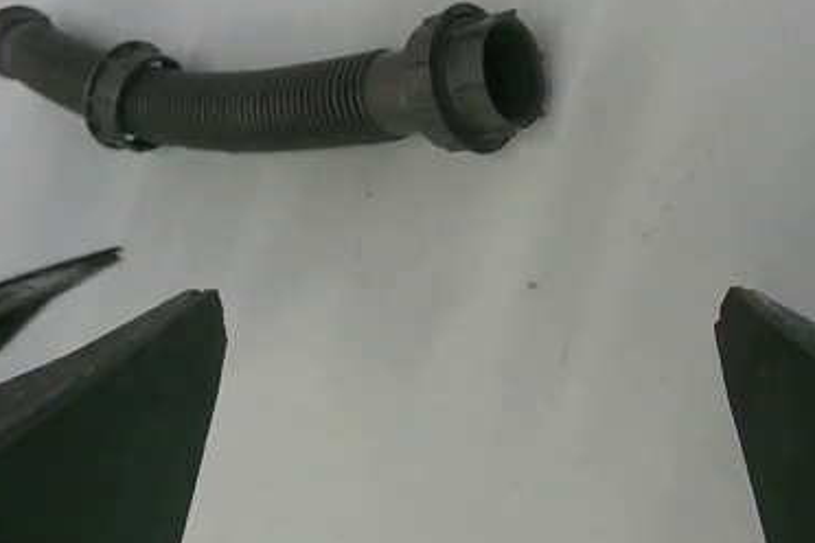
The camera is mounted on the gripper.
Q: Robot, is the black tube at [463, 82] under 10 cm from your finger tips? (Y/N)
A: N
